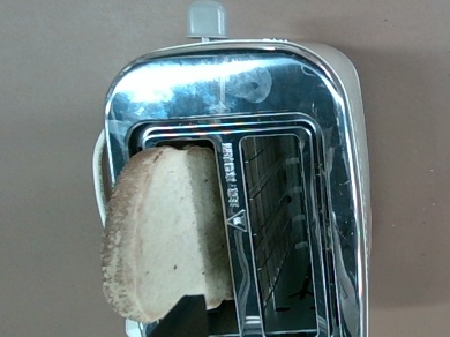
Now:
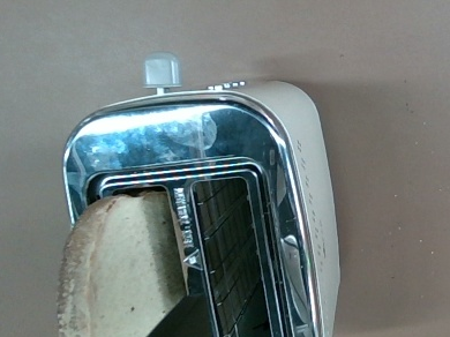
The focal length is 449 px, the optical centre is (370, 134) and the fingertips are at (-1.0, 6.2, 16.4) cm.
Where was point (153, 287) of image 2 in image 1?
[194, 246]
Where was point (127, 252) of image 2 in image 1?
[171, 207]
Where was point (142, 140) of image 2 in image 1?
[191, 89]
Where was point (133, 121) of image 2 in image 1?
[181, 69]
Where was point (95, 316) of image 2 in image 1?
[140, 271]
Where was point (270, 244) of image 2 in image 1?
[319, 207]
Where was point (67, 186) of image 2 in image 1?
[108, 135]
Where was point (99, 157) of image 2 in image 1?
[144, 105]
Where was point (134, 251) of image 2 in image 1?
[178, 206]
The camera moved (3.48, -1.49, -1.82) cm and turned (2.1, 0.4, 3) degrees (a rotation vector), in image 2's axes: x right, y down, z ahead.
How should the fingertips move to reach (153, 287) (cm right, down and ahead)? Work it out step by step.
Same point in image 1: (194, 246)
Lens distortion: small
Corrected for the turn = (194, 246) rotated by (-2.1, -0.4, -3) degrees = (195, 273)
Disparity in x = 195 - 153 = 42 px
Pixels from centre = 195 - 370 = -175 px
Depth = (focal length × move right - pixels from centre × move ahead) / disparity = (449 × 3.48 - (-175) × (-1.82)) / 42 = (1562.52 - 318.5) / 42 = 1244.02 / 42 = 29.6 cm
Right of the camera ≈ -14.4 cm
Down from the camera ≈ 10.2 cm
Offset = (right, down, depth) - fingertips = (-14.4, 10.2, 29.6) - (-1.0, 6.2, 16.4) = (-13.4, 4.0, 13.2) cm
Would closing now pinch that exact spot? no
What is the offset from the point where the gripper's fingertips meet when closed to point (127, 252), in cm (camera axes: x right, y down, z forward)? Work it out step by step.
Same point in image 1: (171, 207)
Lens distortion: small
Corrected for the turn = (171, 207) rotated by (-2.1, -0.4, -3) degrees = (170, 235)
Disparity in x = 170 - 127 = 43 px
Pixels from centre = 170 - 370 = -200 px
Depth = (focal length × move right - pixels from centre × move ahead) / disparity = (449 × 3.48 - (-200) × (-1.82)) / 43 = (1562.52 - 364) / 43 = 1198.52 / 43 = 27.9 cm
Right of the camera ≈ -15.3 cm
Down from the camera ≈ 7.4 cm
Offset = (right, down, depth) - fingertips = (-15.3, 7.4, 27.9) - (-1.0, 6.2, 16.4) = (-14.3, 1.2, 11.5) cm
Would closing now pinch that exact spot? no
